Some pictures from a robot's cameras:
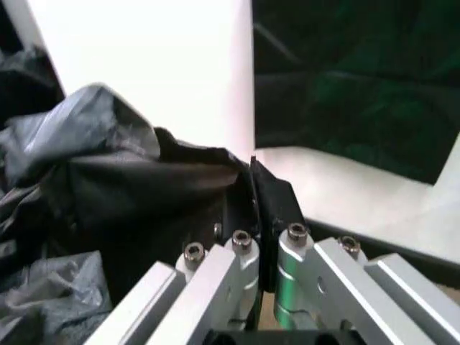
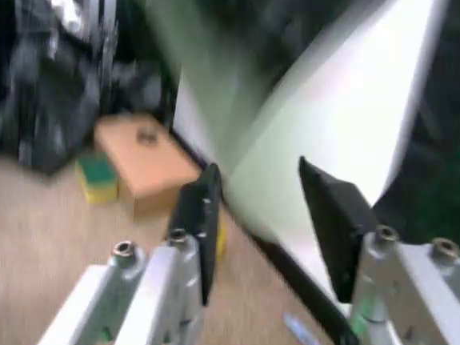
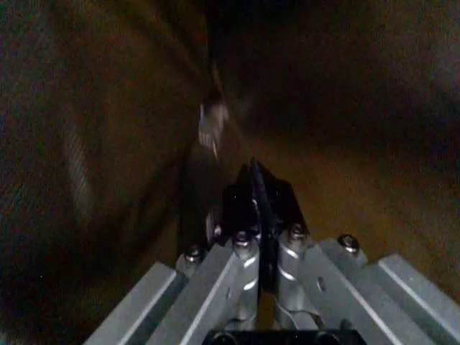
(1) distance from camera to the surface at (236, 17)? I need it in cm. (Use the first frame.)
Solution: 40.5 cm
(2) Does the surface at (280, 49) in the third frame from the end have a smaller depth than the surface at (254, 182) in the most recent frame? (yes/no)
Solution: no
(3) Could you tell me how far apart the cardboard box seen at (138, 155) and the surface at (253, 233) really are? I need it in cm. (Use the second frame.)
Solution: 33.1 cm
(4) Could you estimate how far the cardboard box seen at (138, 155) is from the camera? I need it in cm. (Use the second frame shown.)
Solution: 67.3 cm
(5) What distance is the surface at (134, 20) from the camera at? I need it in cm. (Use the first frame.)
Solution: 49.0 cm
